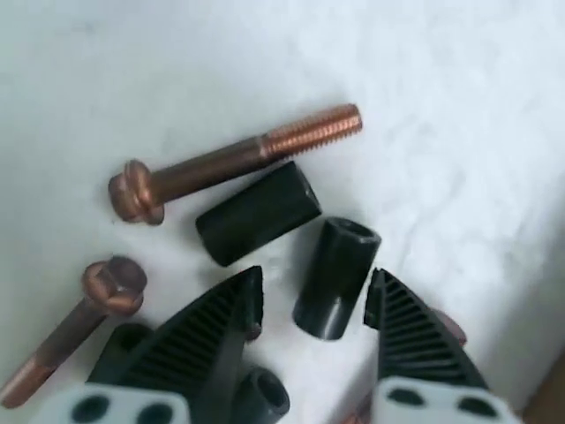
Operator: Looking at this picture, how long is the upright black sleeve at pixel (335,279)? Roughly is fine.
Robot: 4 cm
Operator: From where this photo was taken, how far away is the upright black sleeve at pixel (335,279)? Roughly is fine.
Robot: 12 cm
Operator: How far from the camera would you say the copper bolt at pixel (234,163) is? Roughly is fine.
Robot: 11 cm
